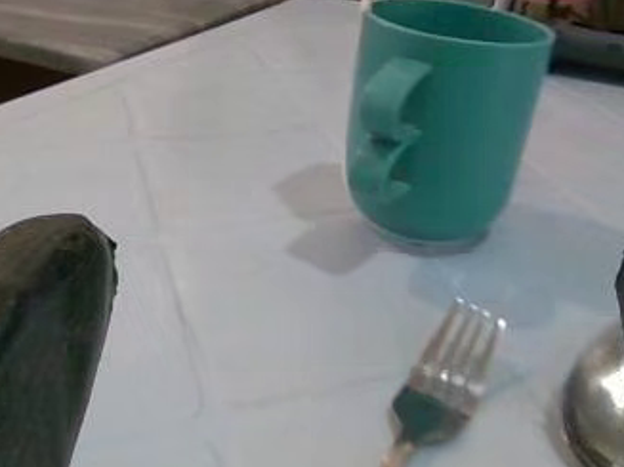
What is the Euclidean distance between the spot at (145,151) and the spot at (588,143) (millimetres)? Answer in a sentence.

The straight-line distance between the spot at (145,151) and the spot at (588,143) is 266 mm.

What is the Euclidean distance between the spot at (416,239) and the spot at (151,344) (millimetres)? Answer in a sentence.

The straight-line distance between the spot at (416,239) and the spot at (151,344) is 123 mm.

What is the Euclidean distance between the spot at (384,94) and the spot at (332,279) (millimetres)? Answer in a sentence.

The straight-line distance between the spot at (384,94) and the spot at (332,279) is 76 mm.

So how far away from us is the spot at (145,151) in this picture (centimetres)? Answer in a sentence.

Measured from the camera, the spot at (145,151) is 40.0 cm away.

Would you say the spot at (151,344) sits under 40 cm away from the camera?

Yes.

